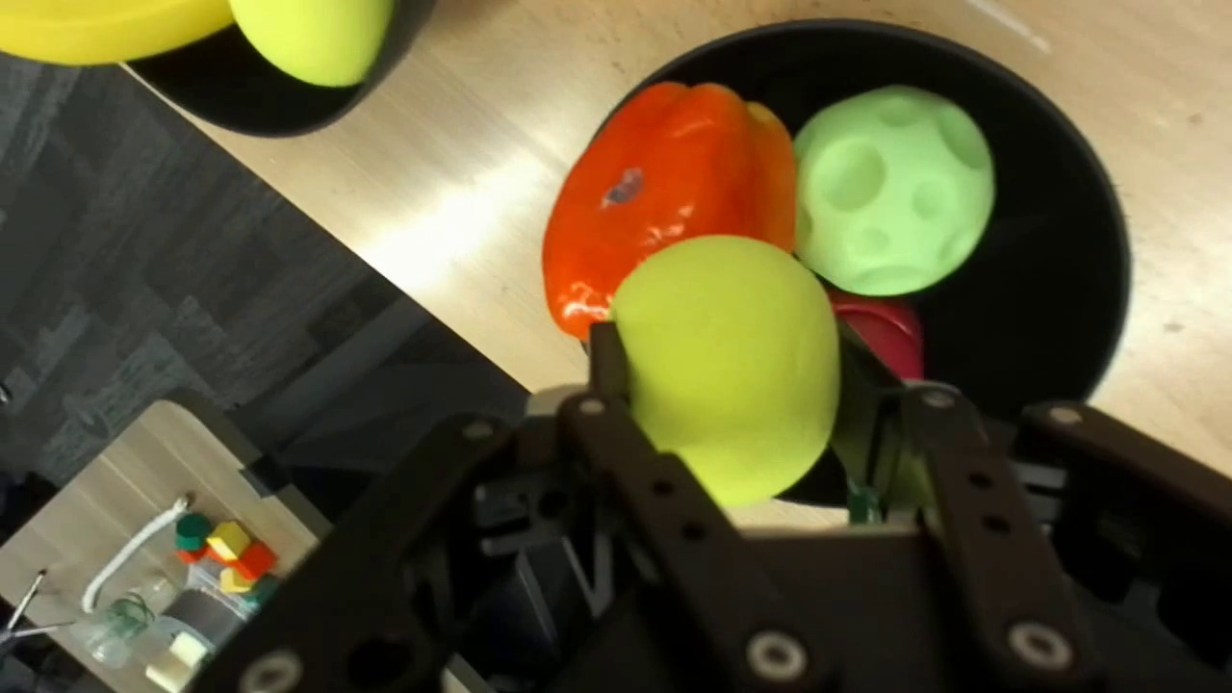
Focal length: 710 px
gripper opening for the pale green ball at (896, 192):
53 mm
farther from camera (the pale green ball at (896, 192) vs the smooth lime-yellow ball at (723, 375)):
the pale green ball
